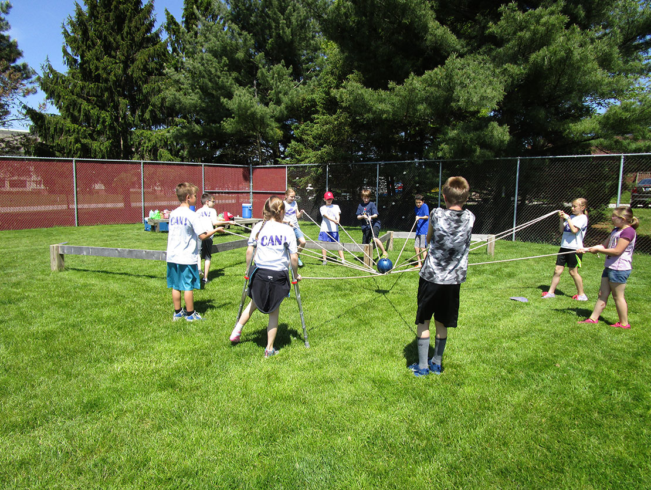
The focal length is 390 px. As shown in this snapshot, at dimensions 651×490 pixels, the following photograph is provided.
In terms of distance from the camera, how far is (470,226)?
146 inches

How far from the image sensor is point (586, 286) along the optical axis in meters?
7.51

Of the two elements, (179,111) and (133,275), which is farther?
(179,111)

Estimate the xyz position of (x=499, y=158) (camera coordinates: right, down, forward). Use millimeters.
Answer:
(5742, -2856, 12867)

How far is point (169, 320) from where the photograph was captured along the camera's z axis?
17.8 feet

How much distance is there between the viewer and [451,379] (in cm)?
382

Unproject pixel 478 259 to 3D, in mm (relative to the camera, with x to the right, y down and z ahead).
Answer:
(3907, 375, 10000)

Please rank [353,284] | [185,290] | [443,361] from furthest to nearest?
1. [353,284]
2. [185,290]
3. [443,361]

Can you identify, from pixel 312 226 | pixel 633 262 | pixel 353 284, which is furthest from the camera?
pixel 312 226

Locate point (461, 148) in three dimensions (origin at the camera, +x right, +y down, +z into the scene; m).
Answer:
(4.48, -3.18, 12.84)

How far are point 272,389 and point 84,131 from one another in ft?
86.3

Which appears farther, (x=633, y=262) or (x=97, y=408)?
(x=633, y=262)

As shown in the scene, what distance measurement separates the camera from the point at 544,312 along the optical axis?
5.98m

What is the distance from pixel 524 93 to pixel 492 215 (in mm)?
4176

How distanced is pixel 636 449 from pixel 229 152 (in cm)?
2747

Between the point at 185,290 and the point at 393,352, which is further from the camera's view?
the point at 185,290

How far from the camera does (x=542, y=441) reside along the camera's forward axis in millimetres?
2949

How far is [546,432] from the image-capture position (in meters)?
3.05

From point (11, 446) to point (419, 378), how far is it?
333 cm

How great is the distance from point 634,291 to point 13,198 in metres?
18.4

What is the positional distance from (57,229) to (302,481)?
1562 centimetres

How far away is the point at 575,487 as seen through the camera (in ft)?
8.24

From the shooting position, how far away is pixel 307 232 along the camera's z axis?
15.4 metres
